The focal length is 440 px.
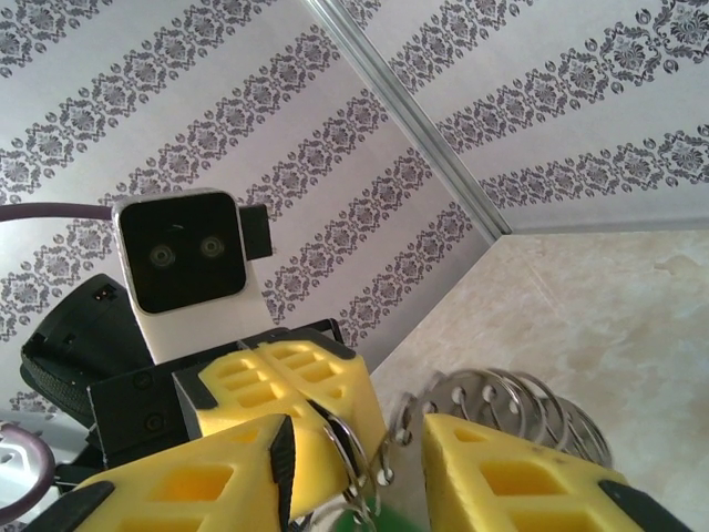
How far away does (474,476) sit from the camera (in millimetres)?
65

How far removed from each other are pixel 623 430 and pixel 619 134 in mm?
347

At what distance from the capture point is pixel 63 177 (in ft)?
2.135

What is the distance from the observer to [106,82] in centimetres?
66.0

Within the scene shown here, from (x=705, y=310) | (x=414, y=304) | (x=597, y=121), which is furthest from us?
(x=414, y=304)

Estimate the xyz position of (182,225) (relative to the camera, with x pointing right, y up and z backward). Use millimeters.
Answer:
(-65, 17, -163)

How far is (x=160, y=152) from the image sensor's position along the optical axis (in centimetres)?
68.9

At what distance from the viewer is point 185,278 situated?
16.7 cm

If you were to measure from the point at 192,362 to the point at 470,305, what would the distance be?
0.595m

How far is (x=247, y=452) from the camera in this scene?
0.240 feet

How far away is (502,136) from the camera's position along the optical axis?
26.80 inches

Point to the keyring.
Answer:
[352, 438]

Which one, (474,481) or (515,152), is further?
(515,152)

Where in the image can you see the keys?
[360,521]

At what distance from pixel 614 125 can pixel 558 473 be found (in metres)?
0.567

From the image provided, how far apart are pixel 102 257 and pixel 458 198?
2.069ft

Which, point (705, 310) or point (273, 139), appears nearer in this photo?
point (705, 310)

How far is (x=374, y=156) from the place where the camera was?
0.797 meters

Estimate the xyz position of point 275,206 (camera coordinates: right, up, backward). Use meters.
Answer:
(-0.136, 0.110, -0.749)
